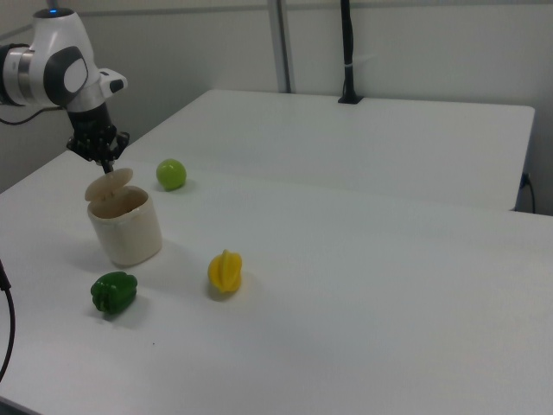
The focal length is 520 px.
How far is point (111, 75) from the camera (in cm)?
103.3
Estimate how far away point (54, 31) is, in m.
0.880
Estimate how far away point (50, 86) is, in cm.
85.8
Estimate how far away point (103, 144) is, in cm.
108.2
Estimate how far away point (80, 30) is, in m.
0.923
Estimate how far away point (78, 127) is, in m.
1.031
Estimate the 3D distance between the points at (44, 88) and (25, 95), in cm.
4.2
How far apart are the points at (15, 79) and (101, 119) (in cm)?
19.9
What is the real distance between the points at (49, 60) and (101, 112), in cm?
18.4
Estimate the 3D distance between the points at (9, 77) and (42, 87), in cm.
5.9
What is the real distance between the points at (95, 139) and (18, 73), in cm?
24.3
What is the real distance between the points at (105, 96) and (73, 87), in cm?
12.3
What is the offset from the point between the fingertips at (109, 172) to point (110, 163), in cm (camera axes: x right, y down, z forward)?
1.0, -1.7, -2.5
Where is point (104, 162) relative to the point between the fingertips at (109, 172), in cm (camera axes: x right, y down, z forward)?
0.0, -2.0, -2.9
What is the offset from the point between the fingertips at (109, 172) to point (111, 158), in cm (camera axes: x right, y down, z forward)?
1.5, -2.7, -3.4
